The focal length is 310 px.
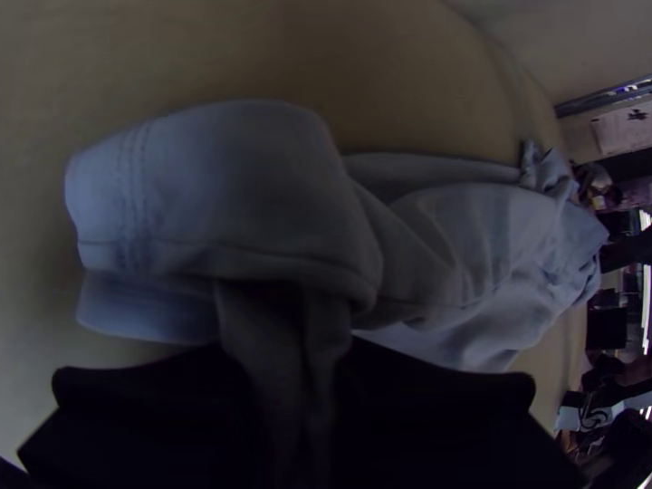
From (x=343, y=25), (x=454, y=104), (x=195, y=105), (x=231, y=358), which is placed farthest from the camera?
(x=454, y=104)

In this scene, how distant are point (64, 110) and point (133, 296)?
78mm

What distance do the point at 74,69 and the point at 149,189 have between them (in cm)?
7.4

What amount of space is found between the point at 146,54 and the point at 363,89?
12.0 centimetres

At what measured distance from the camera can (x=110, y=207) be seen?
77 mm

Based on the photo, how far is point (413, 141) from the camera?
0.616 feet

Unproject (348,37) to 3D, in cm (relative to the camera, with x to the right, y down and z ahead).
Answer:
(1.8, -13.3, 17.0)

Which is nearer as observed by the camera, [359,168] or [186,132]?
[186,132]

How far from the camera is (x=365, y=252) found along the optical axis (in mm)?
98

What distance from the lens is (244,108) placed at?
0.085 m

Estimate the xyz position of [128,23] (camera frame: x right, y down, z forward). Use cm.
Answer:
(-8.5, -10.1, 9.3)

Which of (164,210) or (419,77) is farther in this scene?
(419,77)

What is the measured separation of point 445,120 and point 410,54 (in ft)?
0.198

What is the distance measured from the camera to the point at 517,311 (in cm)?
21.4

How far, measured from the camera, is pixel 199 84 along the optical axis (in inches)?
4.41

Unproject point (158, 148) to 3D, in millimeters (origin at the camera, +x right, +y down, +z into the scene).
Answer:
(-48, -28, 79)

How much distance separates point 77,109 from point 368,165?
133 millimetres

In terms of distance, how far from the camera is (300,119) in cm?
9.0

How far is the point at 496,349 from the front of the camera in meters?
0.191

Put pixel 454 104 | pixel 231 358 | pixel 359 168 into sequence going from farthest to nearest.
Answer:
1. pixel 454 104
2. pixel 359 168
3. pixel 231 358

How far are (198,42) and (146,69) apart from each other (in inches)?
1.17

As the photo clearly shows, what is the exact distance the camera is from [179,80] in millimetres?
107

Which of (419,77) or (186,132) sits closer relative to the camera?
(186,132)
